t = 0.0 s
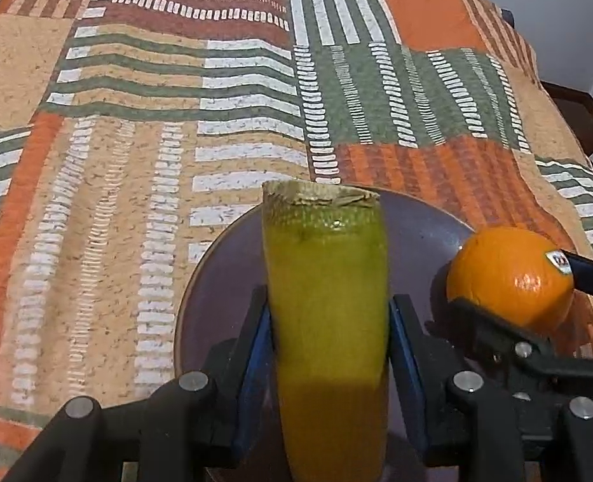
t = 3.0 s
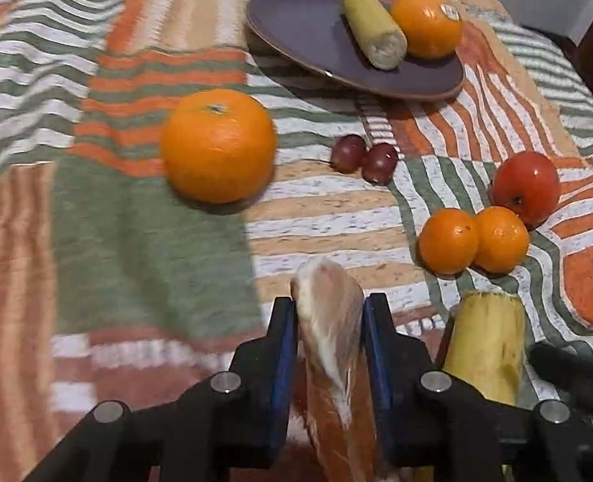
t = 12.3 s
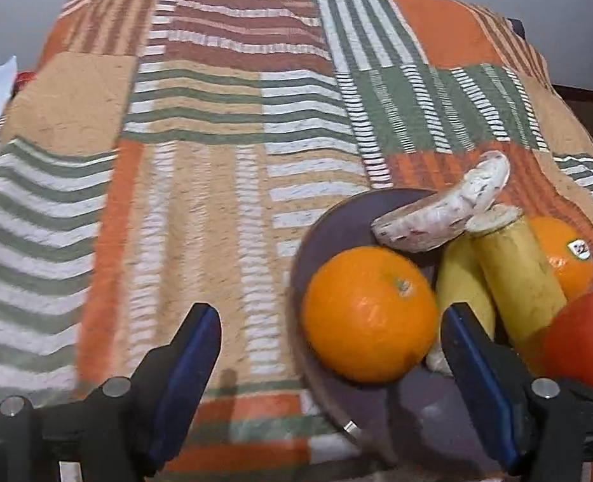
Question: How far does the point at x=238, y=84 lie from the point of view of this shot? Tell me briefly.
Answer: That's 333 millimetres.

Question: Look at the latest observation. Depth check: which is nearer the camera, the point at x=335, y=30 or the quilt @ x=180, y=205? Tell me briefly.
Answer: The quilt @ x=180, y=205 is in front.

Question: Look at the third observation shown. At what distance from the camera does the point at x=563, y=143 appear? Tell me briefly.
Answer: Close to 355 millimetres.

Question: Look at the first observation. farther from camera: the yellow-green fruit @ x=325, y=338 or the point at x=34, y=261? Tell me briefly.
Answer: It would be the point at x=34, y=261.

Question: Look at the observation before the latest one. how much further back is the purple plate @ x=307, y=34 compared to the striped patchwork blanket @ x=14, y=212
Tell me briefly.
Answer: Around 112 millimetres deeper.

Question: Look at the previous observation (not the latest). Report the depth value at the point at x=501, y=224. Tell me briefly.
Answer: 188 millimetres from the camera.

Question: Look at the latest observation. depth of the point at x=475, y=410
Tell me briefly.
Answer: I'd say 81 millimetres.

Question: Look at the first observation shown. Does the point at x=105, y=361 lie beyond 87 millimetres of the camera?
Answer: Yep.

